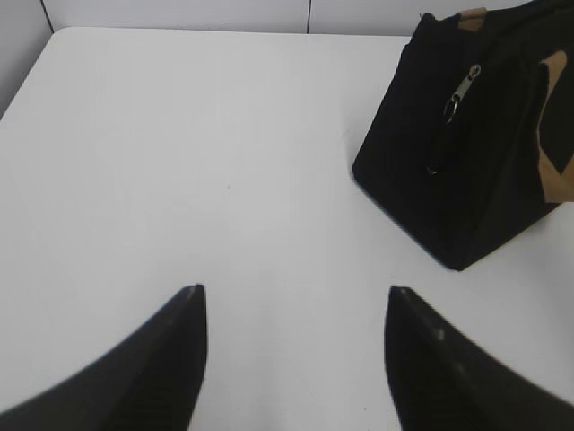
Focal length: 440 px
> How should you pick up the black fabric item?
Pinch a fold of fabric firmly.
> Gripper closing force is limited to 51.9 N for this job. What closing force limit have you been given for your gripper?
The gripper closing force limit is 51.9 N.
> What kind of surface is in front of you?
A plain white tabletop.
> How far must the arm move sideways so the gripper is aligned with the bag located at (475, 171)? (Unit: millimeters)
right: 140
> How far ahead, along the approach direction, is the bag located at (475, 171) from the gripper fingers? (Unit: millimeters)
229
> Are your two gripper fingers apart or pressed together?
They are apart, with a wide gap between them.
